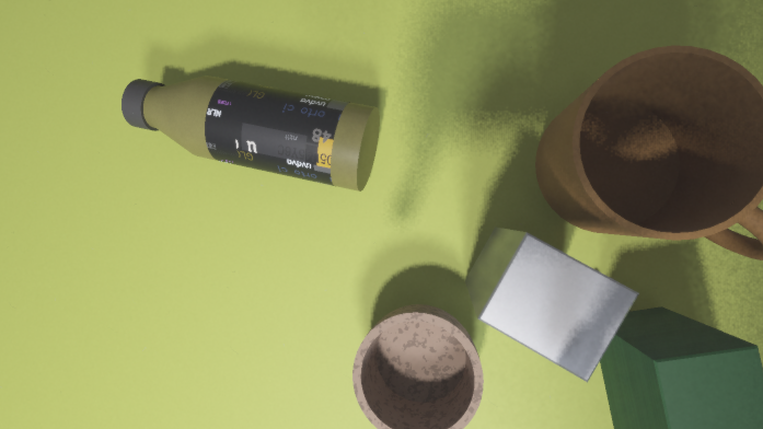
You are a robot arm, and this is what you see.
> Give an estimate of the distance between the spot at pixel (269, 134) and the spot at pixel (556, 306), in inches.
6.6
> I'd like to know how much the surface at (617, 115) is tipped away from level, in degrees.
0
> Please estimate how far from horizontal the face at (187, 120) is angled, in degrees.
17
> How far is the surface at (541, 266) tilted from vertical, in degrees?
90
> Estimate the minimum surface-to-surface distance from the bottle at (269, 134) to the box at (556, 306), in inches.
3.1
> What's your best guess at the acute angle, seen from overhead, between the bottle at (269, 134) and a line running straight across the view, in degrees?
12
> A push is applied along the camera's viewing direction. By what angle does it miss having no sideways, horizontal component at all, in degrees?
8
